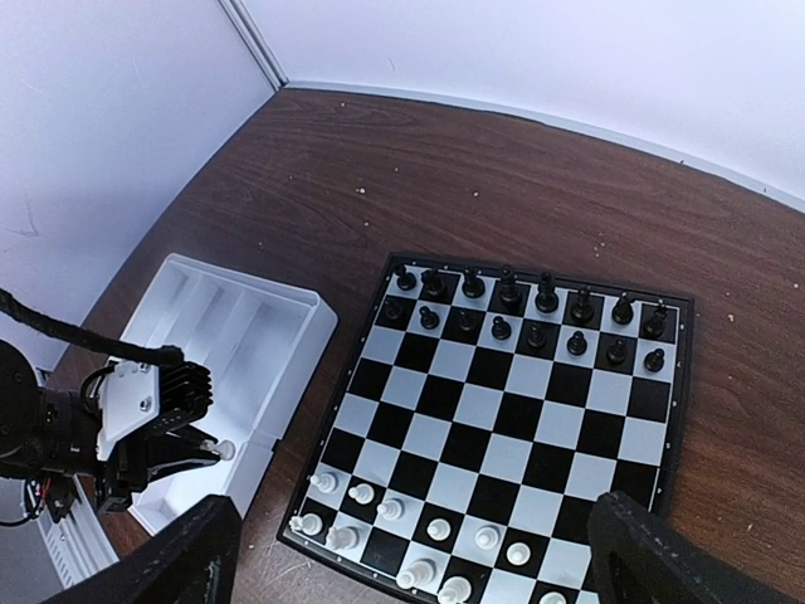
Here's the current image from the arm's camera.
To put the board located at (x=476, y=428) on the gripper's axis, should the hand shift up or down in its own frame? Down
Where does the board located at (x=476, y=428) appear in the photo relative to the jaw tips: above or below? Above
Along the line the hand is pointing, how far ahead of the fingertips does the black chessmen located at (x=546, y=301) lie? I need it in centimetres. 23.9 cm
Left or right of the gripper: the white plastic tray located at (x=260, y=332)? Left
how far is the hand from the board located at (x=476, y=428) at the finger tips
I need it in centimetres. 22.2 cm
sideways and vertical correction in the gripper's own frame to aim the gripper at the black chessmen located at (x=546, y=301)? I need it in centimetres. Right by 10.7 cm and down by 4.7 cm
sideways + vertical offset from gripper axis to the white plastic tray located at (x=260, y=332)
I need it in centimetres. Left by 15.7 cm and down by 11.8 cm
